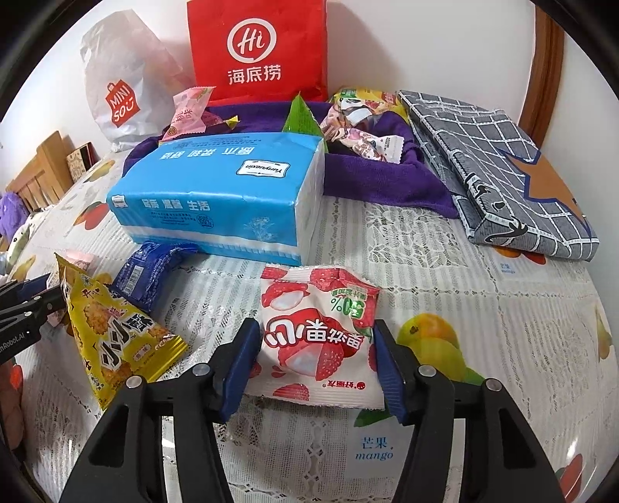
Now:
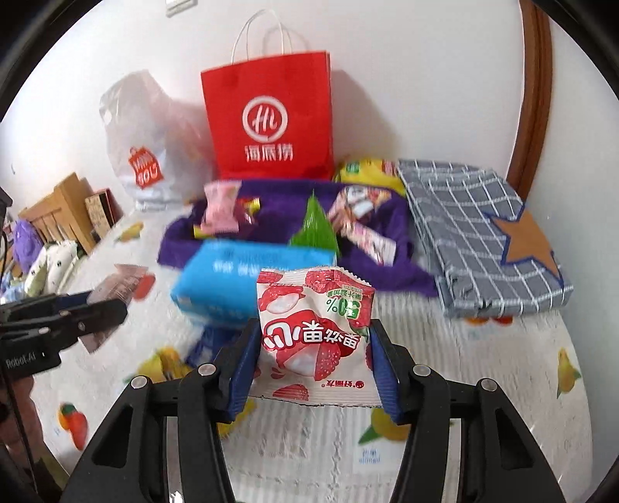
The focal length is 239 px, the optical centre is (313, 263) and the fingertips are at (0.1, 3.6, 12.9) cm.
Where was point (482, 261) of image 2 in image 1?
[505, 187]
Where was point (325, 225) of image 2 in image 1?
[311, 122]
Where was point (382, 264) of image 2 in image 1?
[385, 161]
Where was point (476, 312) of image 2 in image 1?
[511, 233]
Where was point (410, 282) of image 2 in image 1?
[422, 195]
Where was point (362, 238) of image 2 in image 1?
[359, 142]
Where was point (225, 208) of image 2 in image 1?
[193, 110]
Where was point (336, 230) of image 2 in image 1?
[327, 138]
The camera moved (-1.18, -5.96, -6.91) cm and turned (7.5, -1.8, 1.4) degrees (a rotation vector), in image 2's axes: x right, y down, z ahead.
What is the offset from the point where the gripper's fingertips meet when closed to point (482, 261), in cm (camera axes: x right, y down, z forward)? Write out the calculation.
In image 1: (505, 187)
Lens distortion: too large to triangulate
Depth by eye: about 25.7 cm
Right of the camera: about 22.1 cm
Down from the camera: about -0.2 cm
From the fingertips = (right, down, depth) - fingertips = (22.1, -0.2, 25.7) - (0.1, 3.6, 12.9) = (22.0, -3.8, 12.8) cm
If I closed now, would that point be between the fingertips? no
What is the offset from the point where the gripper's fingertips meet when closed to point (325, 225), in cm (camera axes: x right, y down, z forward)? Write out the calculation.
In image 1: (311, 122)
Lens distortion: too large to triangulate
Depth by eye: about 28.9 cm
Right of the camera = (x - centre x) * depth / focal length = (325 - 313) * 28.9 / 239 = 1.5 cm
Down from the camera = (y - centre y) * depth / focal length = (225 - 263) * 28.9 / 239 = -4.6 cm
From the fingertips = (right, down, depth) - fingertips = (1.5, -4.6, 28.9) - (0.1, 3.6, 12.9) = (1.4, -8.2, 16.0) cm
If I closed now, would that point be between the fingertips? no
